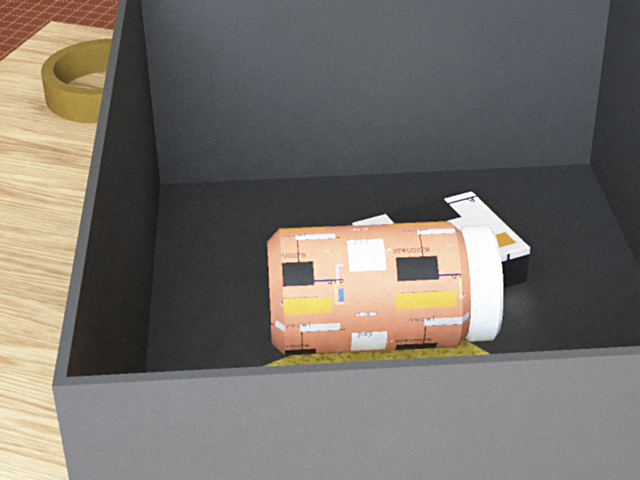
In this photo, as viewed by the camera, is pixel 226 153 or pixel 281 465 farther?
pixel 226 153

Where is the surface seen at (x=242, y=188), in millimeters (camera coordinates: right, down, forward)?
(-52, -34, 819)

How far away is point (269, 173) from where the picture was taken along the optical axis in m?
0.83

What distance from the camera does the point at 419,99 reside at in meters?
0.80

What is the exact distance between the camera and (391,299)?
0.57 meters

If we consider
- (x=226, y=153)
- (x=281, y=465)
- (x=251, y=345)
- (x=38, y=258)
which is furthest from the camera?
(x=226, y=153)

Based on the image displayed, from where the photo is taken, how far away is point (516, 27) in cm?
77.7

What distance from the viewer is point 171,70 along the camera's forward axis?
778mm

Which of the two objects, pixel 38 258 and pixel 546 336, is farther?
pixel 38 258

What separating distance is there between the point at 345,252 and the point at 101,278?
12.3cm

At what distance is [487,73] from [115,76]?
11.38 inches

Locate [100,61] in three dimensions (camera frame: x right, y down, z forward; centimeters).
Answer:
(-17.2, -14.0, 96.6)

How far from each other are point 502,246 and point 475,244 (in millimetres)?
134

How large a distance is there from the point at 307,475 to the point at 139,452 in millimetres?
60

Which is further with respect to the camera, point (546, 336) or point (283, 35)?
point (283, 35)

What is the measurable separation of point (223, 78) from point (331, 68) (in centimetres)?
6.9

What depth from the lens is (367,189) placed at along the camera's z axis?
2.676 feet

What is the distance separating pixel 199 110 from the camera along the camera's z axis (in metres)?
0.80

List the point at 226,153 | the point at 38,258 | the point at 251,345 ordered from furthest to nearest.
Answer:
the point at 226,153, the point at 38,258, the point at 251,345

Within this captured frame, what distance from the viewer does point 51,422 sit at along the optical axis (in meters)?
0.64

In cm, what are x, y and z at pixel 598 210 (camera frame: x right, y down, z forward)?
(17.9, -1.9, 79.0)

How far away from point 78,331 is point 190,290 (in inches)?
11.29

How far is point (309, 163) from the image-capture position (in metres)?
0.82
